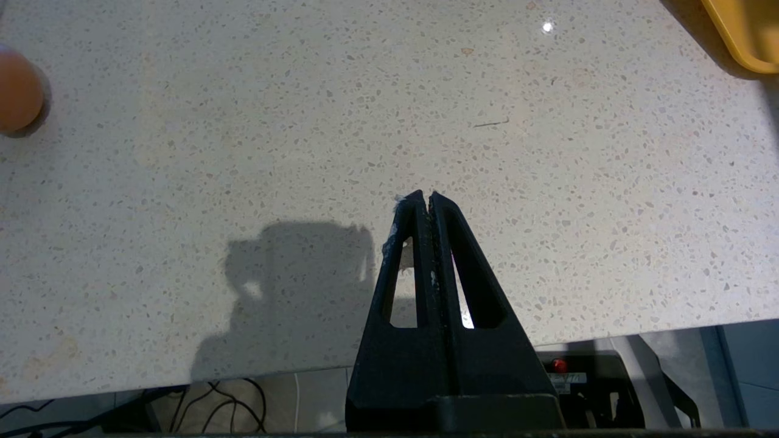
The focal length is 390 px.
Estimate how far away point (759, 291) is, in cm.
25.0
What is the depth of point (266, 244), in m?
0.250
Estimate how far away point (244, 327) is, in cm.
23.9
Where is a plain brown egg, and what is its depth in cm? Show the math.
Position in the image: (14, 92)
Opposite edges: (22, 56), (22, 130)
Span in pixels = 130 − 56 = 74 px
Physical span ≈ 4.7 cm
Distance = focal length × physical span / span in pixels = 390 × 4.7 / 74 = 24.8 cm
